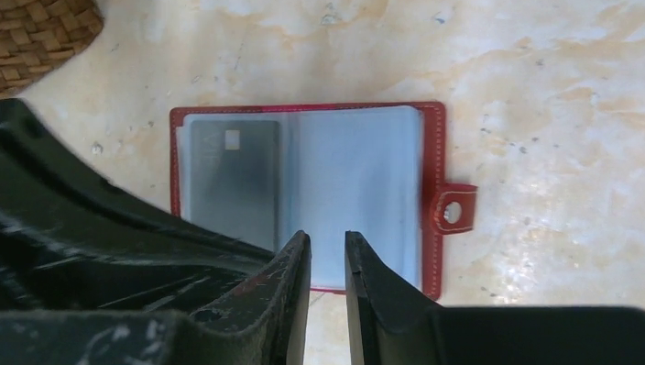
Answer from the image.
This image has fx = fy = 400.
**Question:** Which lies at the greater depth: point (21, 340) or point (579, 160)?
**Answer:** point (579, 160)

**Question:** Estimate how far from the lens the dark card at (234, 177) is. Measure in mm. Digits only.
**Answer:** 224

**Question:** Estimate the camera's range to point (299, 199). Measure in mm. Digits only.
**Answer:** 216

**Question:** Estimate, in the real 3D scene, the distance from the dark card at (234, 177) to point (299, 199). Measure in mm. Digits only.
**Answer:** 40

**Question:** From the camera, how far is point (418, 163), in mm? Digits only.
**Answer:** 196

**Question:** From this vantage point, how far off is point (495, 256), in mm? Digits only.
**Answer:** 199

**Question:** What depth would a depth sensor at the camera report for point (261, 51), in mm? Digits only.
**Answer:** 226

